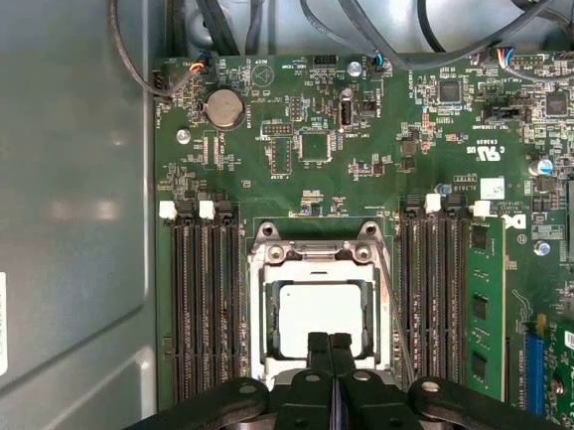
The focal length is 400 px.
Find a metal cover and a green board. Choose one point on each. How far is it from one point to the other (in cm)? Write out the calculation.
Metal cover: at (313, 249), depth ≈ 20.9 cm
Green board: at (321, 173), depth ≈ 21.5 cm
Offset across the image ≈ 4.1 cm
Depth offset = 21.5 − 20.9 = 0.6 cm
Total distance = √(offset across the image² + depth offset²) = √(4.1² + 0.6²) = 4.1 cm
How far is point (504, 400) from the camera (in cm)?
21.2
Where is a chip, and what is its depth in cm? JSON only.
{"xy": [321, 317], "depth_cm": 20.6}
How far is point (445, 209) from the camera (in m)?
0.20
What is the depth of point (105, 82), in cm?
17.4
